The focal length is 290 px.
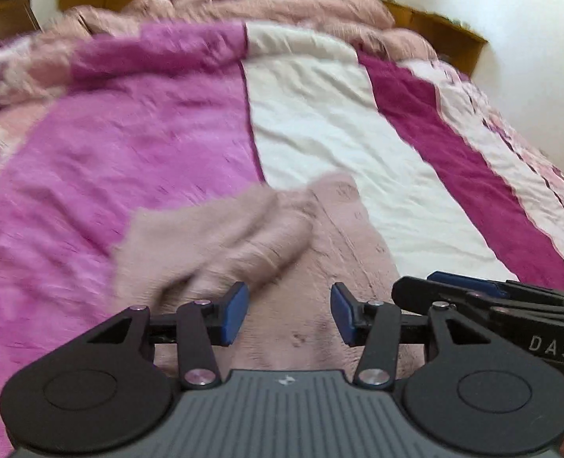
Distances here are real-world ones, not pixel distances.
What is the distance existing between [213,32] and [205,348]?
676 mm

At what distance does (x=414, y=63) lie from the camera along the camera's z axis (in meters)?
0.754

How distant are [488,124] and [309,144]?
0.661 meters

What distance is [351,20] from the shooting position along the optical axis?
86.4 centimetres

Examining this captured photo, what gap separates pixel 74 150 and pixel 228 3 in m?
0.808

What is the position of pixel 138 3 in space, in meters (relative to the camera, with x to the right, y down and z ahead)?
(-0.542, -0.835, 0.761)

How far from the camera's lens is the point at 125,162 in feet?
1.090

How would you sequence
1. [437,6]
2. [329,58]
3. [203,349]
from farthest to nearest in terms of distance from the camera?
1. [437,6]
2. [329,58]
3. [203,349]

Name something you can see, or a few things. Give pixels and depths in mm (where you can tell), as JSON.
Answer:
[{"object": "pink knitted sweater", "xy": [327, 257]}, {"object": "quilt", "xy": [138, 139], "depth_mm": 374}]

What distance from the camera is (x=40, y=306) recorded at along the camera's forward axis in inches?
7.51

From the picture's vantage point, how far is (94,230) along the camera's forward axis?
252 mm

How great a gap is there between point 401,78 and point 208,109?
444mm

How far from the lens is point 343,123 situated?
478 mm

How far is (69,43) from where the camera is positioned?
40.7 centimetres

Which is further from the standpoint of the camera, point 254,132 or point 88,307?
point 254,132

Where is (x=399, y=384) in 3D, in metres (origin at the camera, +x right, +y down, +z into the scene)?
(0.027, 0.036, 0.058)

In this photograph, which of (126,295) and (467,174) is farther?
(467,174)

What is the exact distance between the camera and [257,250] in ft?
0.643
